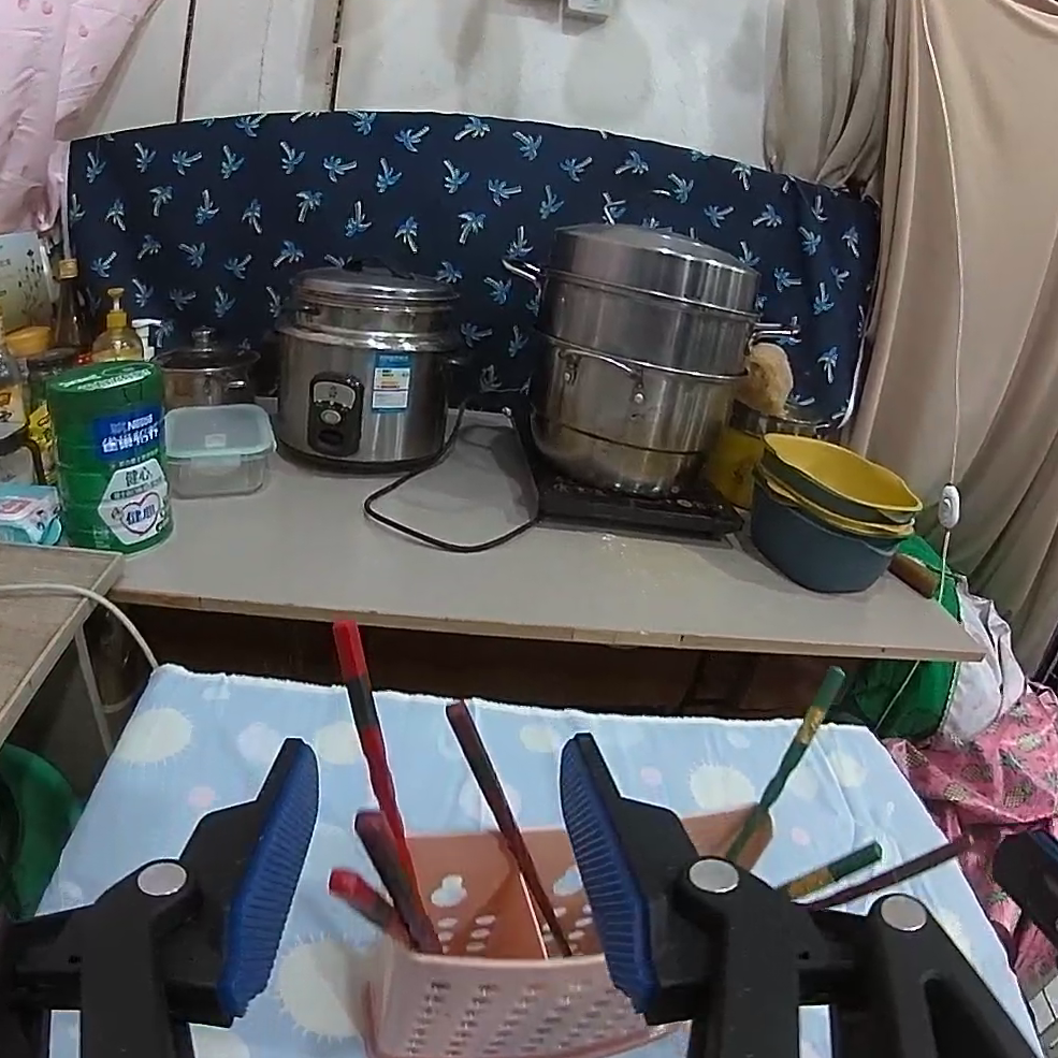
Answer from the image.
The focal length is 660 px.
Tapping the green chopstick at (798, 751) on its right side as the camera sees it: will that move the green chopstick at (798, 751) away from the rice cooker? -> no
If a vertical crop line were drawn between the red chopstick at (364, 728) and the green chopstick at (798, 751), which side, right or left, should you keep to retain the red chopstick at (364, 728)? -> left
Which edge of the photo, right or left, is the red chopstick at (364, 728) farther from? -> right
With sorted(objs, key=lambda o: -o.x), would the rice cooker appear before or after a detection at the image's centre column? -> after
